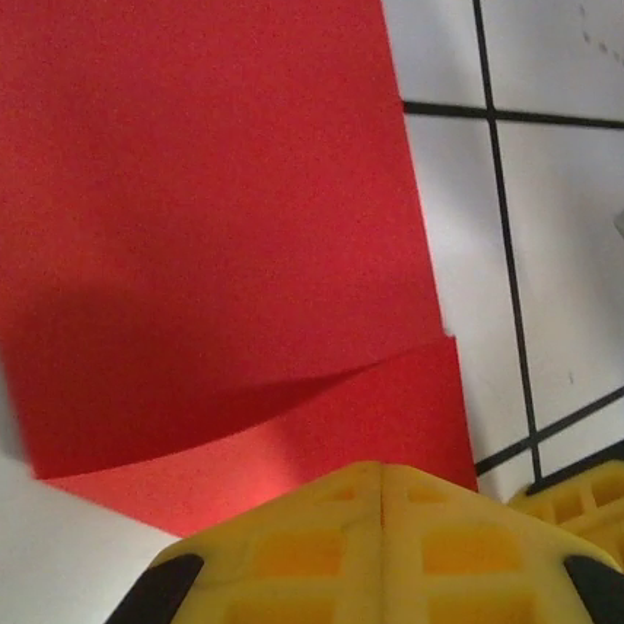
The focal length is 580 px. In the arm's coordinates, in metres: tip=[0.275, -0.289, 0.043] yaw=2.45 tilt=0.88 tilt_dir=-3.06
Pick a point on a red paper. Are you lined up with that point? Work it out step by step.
Red paper: pixel (166, 110)
Where the gripper would land if it went straight down: (269, 463)
Error right in the picture ~ -0.025 m
Error up in the picture ~ 0.069 m
Picture right, in the arm's axes = (cos(yaw), sin(yaw)) = (cos(2.45), sin(2.45)) = (-0.770, 0.638)
Picture up, in the arm's axes = (-sin(yaw), cos(yaw)) = (-0.638, -0.770)
Move = error right * picture right + error up * picture up = -0.025 * (-0.770, 0.638) + 0.069 * (-0.638, -0.770) = (-0.025, -0.069) m
Target = tip + move = (0.275, -0.289) + (-0.025, -0.069) = (0.250, -0.358) m
Length of the move = sqrt((-0.025)**2 + (-0.069)**2) = 0.073 m
Lined up (within 0.02 m)? 0.073 >= 0.02, so no
